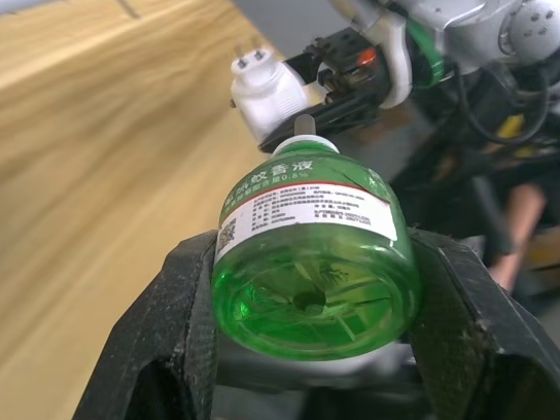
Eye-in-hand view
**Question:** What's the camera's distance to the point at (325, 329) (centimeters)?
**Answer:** 8.7 centimeters.

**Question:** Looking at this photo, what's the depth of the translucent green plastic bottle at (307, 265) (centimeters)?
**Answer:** 7.2 centimeters.

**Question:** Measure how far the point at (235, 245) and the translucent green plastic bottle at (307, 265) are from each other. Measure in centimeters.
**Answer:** 1.4 centimeters.

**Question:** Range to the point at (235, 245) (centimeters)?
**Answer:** 7.5 centimeters.

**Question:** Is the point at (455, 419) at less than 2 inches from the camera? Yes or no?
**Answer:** No.

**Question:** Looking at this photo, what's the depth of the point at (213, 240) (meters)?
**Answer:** 0.088 meters.

